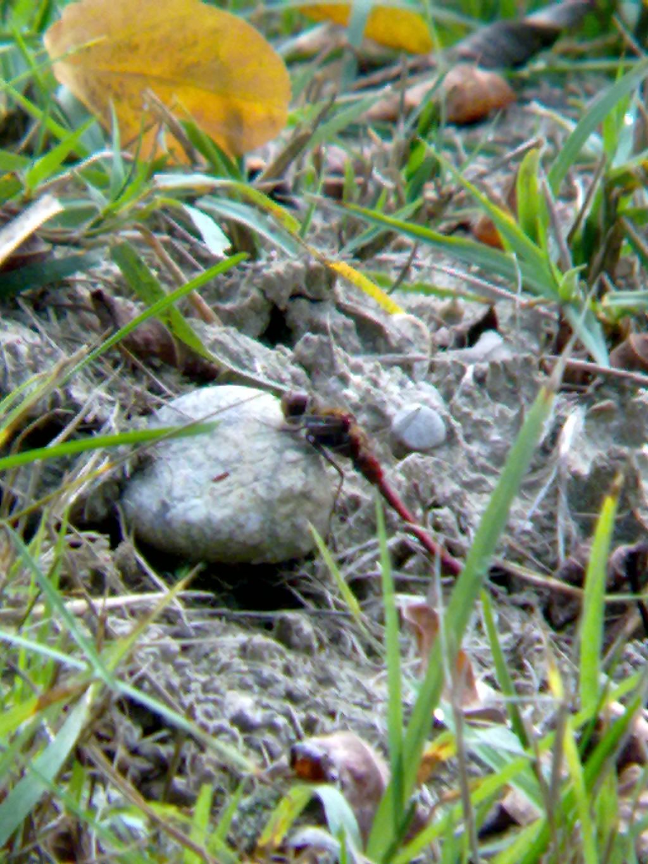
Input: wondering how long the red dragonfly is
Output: 35 mm.
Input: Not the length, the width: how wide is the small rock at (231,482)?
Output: 28 mm.
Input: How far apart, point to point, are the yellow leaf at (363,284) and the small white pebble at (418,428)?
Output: 26 mm.
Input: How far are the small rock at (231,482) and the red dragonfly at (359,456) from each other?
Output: 19 mm.
